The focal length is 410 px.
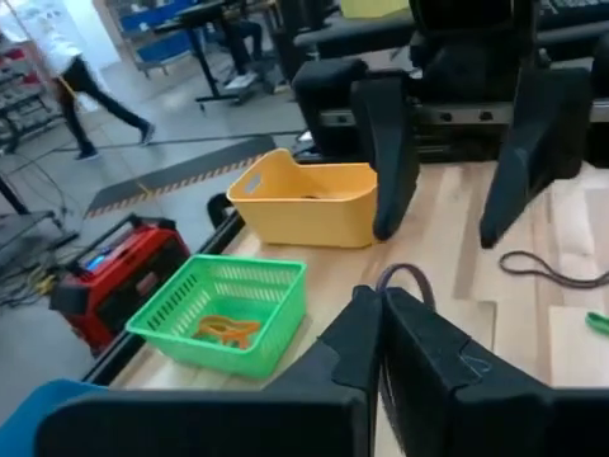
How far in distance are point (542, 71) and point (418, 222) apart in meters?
0.346

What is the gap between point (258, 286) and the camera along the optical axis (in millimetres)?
450

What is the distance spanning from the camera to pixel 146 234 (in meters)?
1.725

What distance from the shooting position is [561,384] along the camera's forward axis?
0.287m

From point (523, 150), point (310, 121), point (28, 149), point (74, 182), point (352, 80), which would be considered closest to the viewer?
point (523, 150)

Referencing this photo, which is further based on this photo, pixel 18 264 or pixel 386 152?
pixel 18 264

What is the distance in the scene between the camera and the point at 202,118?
4.394 metres

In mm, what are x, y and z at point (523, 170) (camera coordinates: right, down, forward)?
(88, -23, 156)

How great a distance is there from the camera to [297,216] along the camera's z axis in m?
0.488

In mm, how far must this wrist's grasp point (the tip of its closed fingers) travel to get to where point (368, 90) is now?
131

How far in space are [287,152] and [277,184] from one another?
4.9 centimetres

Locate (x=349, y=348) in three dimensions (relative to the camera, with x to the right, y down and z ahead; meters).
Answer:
(0.008, 0.021, 0.070)

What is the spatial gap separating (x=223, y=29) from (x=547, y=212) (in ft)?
15.255

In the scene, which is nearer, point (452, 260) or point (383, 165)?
point (383, 165)

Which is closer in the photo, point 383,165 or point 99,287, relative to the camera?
point 383,165

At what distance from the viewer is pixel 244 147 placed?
3397 mm

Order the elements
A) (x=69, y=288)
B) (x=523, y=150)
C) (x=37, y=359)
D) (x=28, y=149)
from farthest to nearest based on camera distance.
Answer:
(x=28, y=149) > (x=37, y=359) > (x=69, y=288) > (x=523, y=150)

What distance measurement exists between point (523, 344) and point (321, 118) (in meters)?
0.249

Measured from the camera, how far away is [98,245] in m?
1.706

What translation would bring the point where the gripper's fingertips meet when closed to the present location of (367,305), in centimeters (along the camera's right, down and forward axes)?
(-0.7, -0.3, -1.7)

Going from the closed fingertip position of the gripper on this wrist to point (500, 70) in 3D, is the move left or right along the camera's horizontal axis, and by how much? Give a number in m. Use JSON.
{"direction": "right", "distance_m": 0.073}

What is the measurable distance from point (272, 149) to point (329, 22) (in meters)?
2.170

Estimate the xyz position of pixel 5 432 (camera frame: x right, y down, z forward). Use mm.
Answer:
(-227, 156, 334)

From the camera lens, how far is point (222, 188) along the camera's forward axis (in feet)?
9.339

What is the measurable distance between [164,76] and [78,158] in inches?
93.76

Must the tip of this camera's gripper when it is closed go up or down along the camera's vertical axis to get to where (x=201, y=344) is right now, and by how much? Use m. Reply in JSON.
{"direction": "down", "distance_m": 0.078}

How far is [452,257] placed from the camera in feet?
1.427
